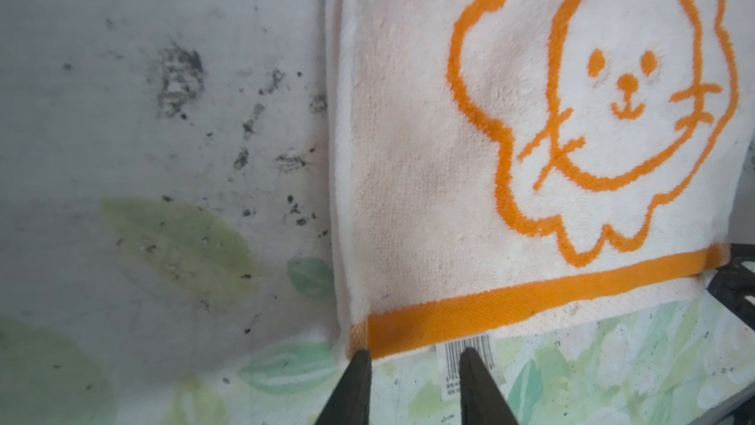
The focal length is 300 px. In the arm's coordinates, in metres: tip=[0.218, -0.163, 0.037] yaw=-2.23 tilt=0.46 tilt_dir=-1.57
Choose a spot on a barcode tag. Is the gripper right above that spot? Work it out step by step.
Barcode tag: at (449, 351)
Spot straight below the gripper: (396, 336)
Gap right in the image ≈ 0.029 m
Gap up in the image ≈ -0.022 m
Image right, in the arm's axes = (cos(yaw), sin(yaw)) = (cos(-2.23), sin(-2.23)) = (-0.612, -0.790)
Image up, in the arm's axes = (-sin(yaw), cos(yaw)) = (0.790, -0.612)
Move = gap right × image right + gap up × image up = 0.029 × (-0.612, -0.790) + (-0.022) × (0.790, -0.612) = (-0.035, -0.009) m
New position = tip + move = (0.218, -0.163) + (-0.035, -0.009) = (0.183, -0.172) m
Distance to move = √((-0.035)² + (-0.009)²) = 0.036 m
Lined up (within 0.02 m)? 0.036 ≥ 0.02, so no
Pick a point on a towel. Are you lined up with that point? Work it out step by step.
Towel: at (548, 78)
Spot straight below the gripper: (396, 336)
Gap right in the image ≈ 0.057 m
Gap up in the image ≈ 0.087 m
Image right, in the arm's axes = (cos(yaw), sin(yaw)) = (cos(-2.23), sin(-2.23)) = (-0.612, -0.790)
Image up, in the arm's axes = (-sin(yaw), cos(yaw)) = (0.790, -0.612)
Move = gap right × image right + gap up × image up = 0.057 × (-0.612, -0.790) + 0.087 × (0.790, -0.612) = (0.034, -0.098) m
New position = tip + move = (0.218, -0.163) + (0.034, -0.098) = (0.252, -0.261) m
Distance to move = √(0.034² + (-0.098)²) = 0.104 m
Lined up (within 0.02 m)? 0.104 ≥ 0.02, so no
